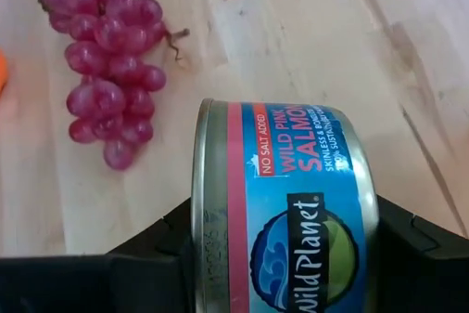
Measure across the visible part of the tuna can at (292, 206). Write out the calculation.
Physical size ≈ 4.4 cm
Endpoints: (192, 206), (376, 206)
Size in pixels = 376 − 192 = 184 px
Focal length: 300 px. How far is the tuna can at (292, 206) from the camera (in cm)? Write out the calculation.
Distance = focal length × physical size ÷ size in pixels = 300 × 4.4 ÷ 184 = 7.2 cm
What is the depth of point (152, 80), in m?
0.178
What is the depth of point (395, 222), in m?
0.073
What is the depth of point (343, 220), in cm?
7.0
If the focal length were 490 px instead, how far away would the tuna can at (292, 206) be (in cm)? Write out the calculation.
Distance = focal length × physical size ÷ size in pixels = 490 × 4.4 ÷ 184 = 11.7 cm
